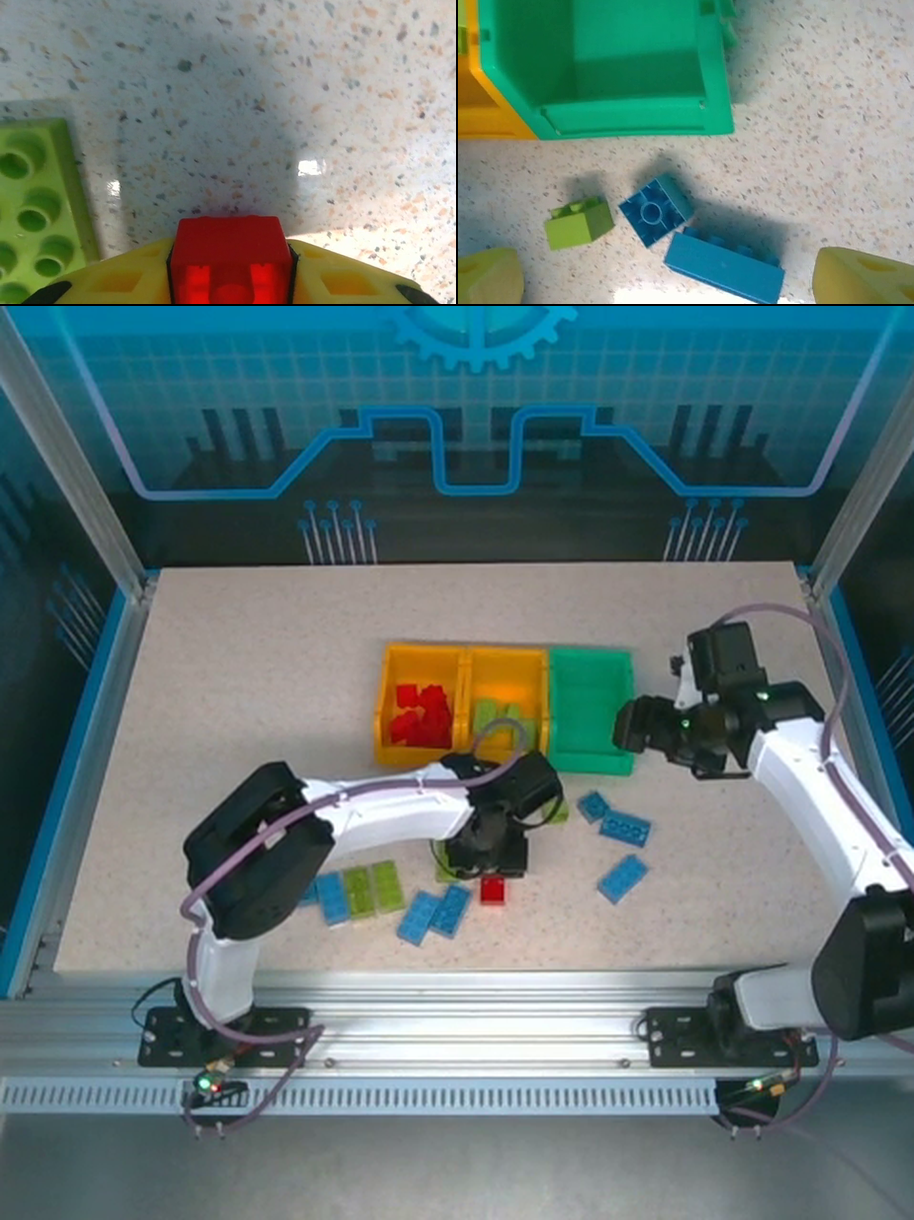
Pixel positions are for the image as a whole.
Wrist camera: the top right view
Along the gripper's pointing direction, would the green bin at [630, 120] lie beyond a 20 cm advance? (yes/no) no
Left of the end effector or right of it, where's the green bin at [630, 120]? My answer: left.
